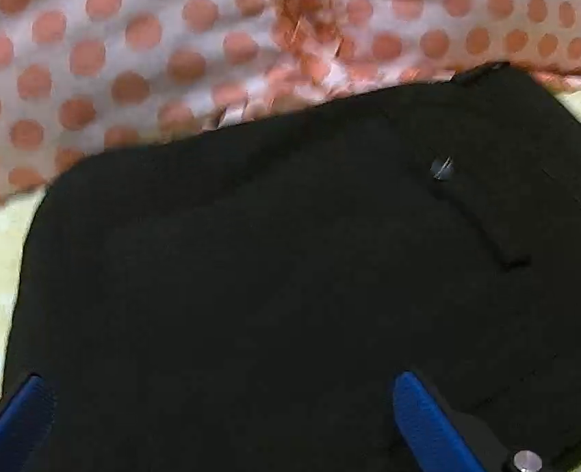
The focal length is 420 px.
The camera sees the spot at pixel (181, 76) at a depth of 0.286 m.
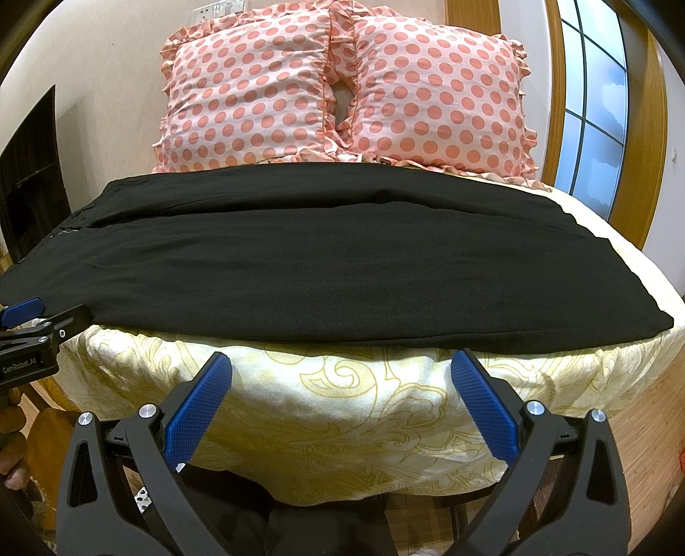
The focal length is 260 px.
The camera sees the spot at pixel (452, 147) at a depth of 0.424 m.
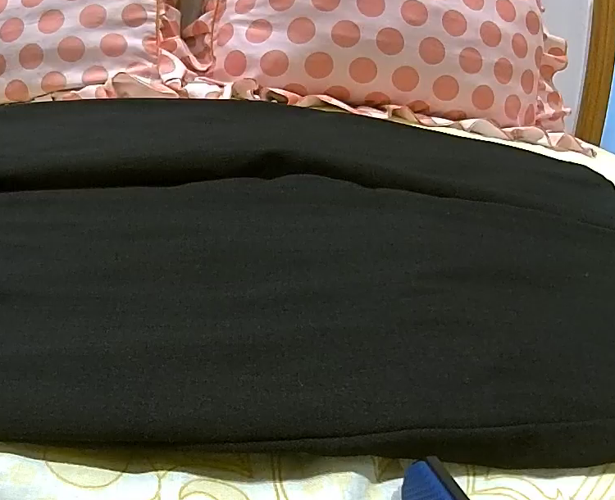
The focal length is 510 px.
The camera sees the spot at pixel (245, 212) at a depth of 0.223 m.
